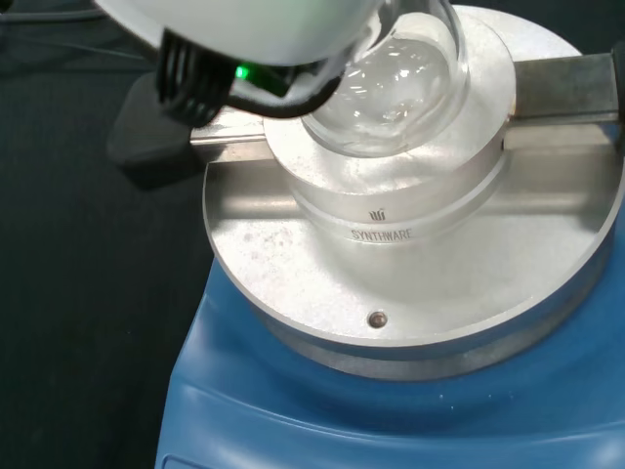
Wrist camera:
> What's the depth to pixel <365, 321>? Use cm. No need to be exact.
18 cm
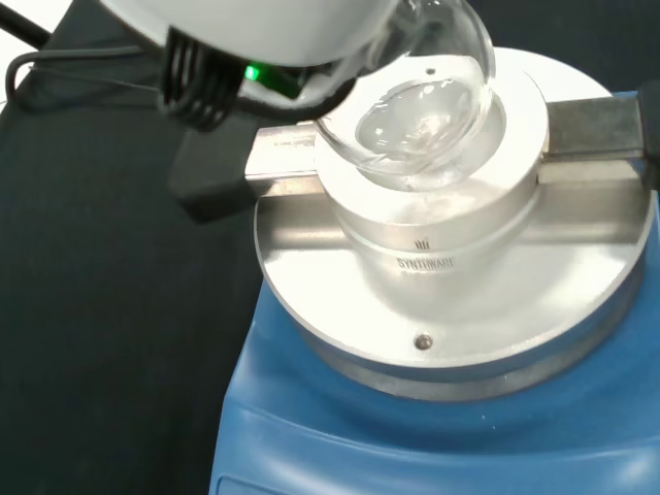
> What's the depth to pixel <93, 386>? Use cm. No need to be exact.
33 cm
